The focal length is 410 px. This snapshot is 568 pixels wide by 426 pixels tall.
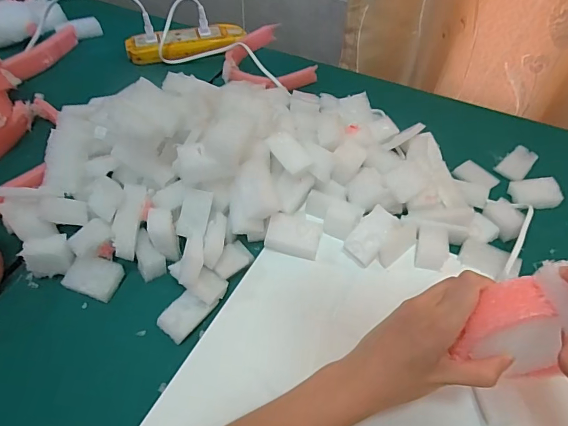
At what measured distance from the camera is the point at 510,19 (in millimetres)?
486

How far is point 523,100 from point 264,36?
1.263 feet

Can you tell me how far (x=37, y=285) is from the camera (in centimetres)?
38.2

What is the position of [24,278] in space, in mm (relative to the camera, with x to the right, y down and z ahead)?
(-246, 62, 386)

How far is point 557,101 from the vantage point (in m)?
0.61

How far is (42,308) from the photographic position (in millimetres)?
369

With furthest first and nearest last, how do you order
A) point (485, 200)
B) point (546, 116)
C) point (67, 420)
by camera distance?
point (546, 116) > point (485, 200) > point (67, 420)

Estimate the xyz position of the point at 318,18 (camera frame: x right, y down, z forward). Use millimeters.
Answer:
(62, -347, 731)

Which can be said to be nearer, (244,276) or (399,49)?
(244,276)

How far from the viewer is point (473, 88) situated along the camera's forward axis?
574mm

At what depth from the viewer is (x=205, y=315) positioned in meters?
0.36

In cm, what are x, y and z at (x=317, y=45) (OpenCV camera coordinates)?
(6.1, -31.0, 75.8)

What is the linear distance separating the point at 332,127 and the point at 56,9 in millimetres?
547

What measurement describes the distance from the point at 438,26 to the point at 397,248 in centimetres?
40.5

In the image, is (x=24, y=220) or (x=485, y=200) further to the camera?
(x=485, y=200)

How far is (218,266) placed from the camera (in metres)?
0.38

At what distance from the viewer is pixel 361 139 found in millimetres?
460

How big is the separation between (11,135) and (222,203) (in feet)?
0.98

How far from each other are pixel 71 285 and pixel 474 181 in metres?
0.45

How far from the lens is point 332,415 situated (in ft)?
0.87

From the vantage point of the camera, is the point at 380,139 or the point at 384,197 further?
the point at 380,139

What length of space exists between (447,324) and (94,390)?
27.8cm

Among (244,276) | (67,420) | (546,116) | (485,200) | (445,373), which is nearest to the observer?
(445,373)
